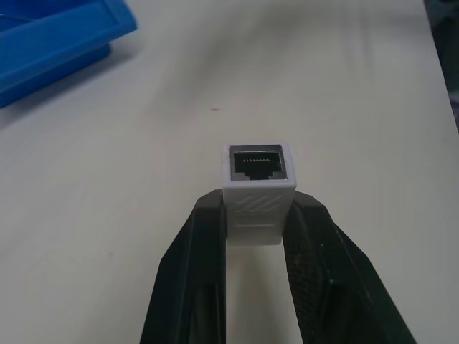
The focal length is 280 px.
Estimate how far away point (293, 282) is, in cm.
8.1
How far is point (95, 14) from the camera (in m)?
0.20
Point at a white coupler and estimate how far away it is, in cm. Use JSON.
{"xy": [257, 188], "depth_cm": 7.8}
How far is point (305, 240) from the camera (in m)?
0.07
